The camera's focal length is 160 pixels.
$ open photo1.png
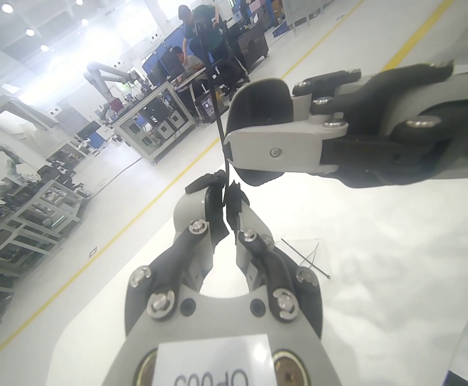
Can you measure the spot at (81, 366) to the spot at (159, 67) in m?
3.83m
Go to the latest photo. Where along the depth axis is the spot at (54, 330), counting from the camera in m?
1.62m
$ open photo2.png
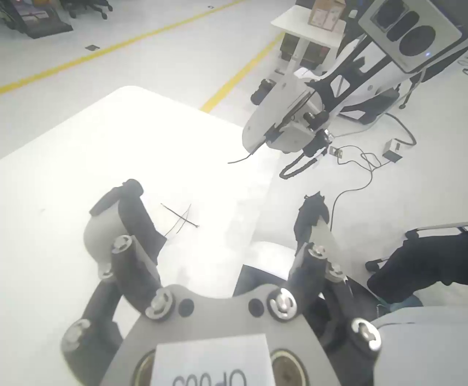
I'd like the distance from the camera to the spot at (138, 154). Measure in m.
0.43m
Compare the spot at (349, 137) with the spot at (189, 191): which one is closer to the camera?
The spot at (189, 191)
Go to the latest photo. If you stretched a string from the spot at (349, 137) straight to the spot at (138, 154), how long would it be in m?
2.10m
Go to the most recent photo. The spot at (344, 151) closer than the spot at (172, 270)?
No
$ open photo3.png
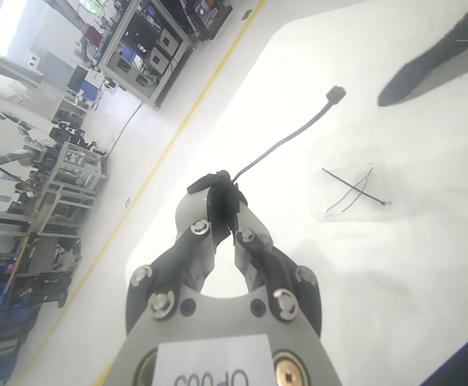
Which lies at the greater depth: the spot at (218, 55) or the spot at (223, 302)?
The spot at (218, 55)
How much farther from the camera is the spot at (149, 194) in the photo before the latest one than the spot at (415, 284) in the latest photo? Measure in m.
0.19m
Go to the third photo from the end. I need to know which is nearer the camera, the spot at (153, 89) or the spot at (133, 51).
The spot at (153, 89)
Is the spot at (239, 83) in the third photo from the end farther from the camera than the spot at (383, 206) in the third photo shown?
Yes
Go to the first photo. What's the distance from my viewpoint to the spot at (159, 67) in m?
2.97m
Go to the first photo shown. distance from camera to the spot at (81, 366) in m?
0.38m
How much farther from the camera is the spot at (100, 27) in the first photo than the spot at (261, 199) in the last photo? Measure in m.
3.90m
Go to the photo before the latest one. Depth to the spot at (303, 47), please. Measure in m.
1.53m
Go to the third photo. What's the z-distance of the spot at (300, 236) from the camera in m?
0.28m
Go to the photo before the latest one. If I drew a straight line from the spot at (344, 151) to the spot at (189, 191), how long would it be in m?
1.81m
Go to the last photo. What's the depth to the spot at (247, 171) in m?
0.40m
